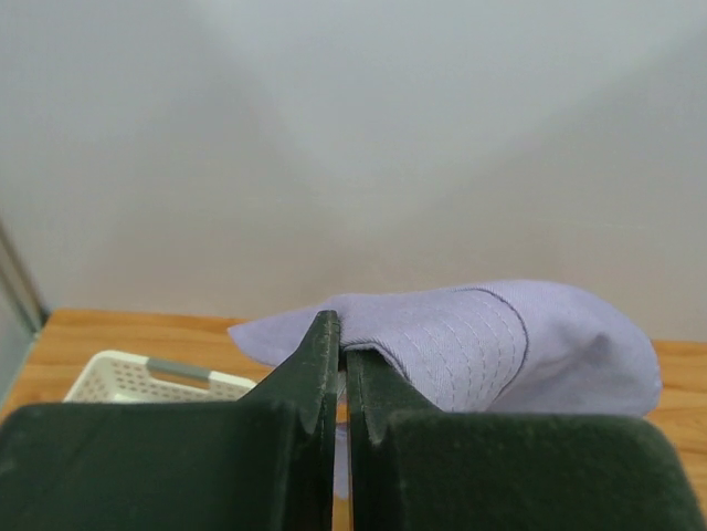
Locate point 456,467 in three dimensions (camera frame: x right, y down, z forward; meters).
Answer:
(0.007, 0.014, 0.032)

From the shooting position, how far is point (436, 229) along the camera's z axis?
0.629 metres

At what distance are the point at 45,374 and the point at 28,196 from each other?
242 mm

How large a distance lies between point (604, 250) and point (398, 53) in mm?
409

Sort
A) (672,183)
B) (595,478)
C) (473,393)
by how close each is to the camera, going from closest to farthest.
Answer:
(595,478) → (473,393) → (672,183)

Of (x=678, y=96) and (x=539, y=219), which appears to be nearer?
(x=678, y=96)

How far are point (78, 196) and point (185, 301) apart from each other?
21.3 centimetres

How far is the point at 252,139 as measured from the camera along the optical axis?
529 millimetres

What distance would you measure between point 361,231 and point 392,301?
1.586 feet

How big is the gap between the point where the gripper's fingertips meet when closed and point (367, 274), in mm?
535

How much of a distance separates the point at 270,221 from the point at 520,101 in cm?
32.4

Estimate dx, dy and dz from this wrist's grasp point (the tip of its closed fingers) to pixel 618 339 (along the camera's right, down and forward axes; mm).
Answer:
(92, 5, 11)

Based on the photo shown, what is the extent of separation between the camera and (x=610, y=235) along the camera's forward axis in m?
0.646

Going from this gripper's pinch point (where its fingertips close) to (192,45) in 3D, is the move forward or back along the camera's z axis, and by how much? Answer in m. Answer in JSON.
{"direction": "forward", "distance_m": 0.307}

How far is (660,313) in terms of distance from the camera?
2.520ft

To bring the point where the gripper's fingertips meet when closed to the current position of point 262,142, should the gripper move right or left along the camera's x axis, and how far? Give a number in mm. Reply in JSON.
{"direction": "left", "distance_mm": 99}

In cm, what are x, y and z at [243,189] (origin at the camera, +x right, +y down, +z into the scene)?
(-13.3, -9.1, 57.5)

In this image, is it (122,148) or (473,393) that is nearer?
(473,393)

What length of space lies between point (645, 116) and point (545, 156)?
0.110 metres

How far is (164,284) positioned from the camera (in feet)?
2.250

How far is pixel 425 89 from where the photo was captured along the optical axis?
0.496m

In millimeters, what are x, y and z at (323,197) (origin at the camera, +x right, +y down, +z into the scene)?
(-38, -83, 586)

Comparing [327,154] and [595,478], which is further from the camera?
[327,154]

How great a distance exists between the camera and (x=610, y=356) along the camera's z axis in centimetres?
16.2

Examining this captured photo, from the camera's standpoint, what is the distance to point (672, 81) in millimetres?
498

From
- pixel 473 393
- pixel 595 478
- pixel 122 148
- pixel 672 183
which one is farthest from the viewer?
pixel 672 183

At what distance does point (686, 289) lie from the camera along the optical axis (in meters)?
0.730
